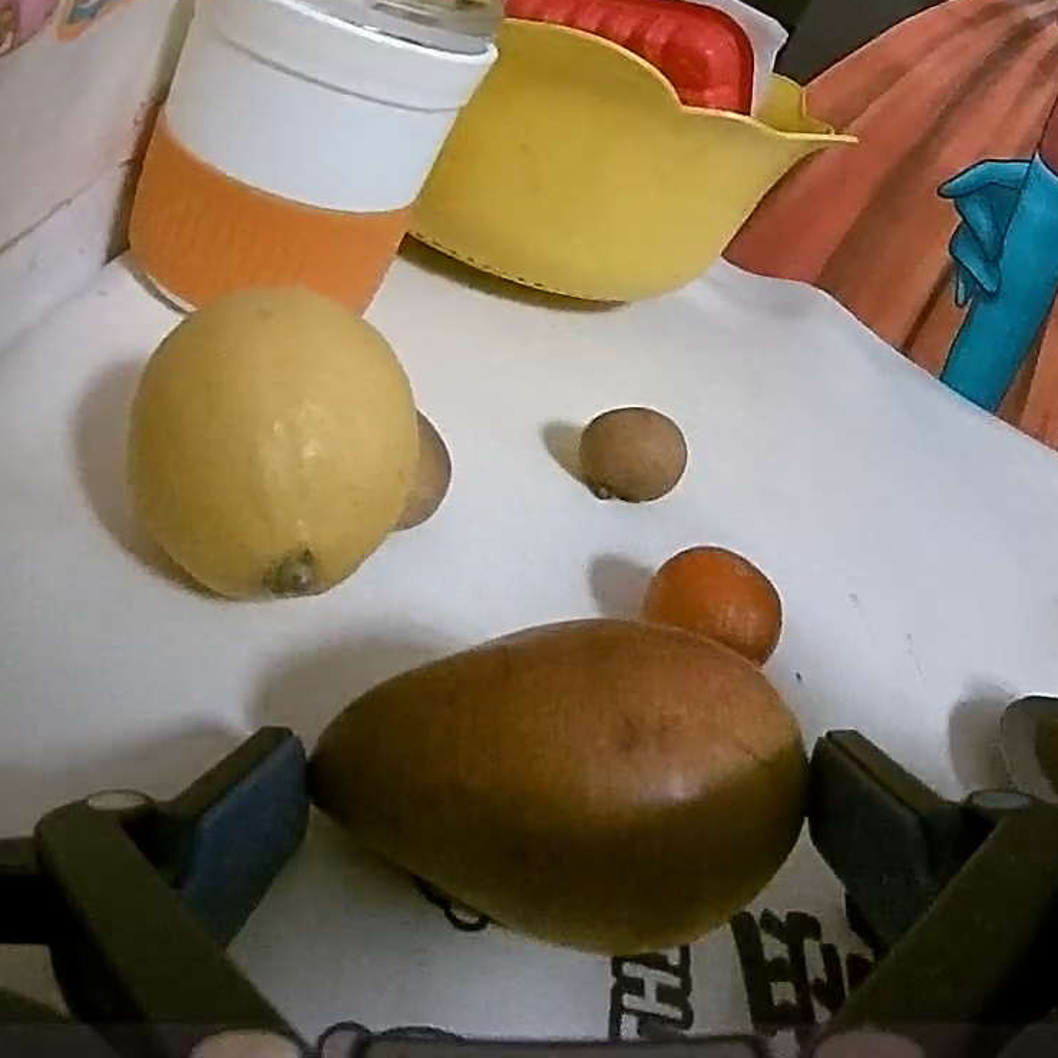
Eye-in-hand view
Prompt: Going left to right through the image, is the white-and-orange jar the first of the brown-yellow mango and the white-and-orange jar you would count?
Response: yes

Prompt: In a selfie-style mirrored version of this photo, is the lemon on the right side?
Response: yes

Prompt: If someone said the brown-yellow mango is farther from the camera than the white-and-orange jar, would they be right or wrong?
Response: wrong

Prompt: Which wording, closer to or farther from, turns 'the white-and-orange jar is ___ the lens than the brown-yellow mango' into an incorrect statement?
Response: closer to

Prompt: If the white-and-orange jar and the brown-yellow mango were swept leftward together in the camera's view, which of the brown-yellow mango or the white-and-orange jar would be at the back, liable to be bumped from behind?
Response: the brown-yellow mango

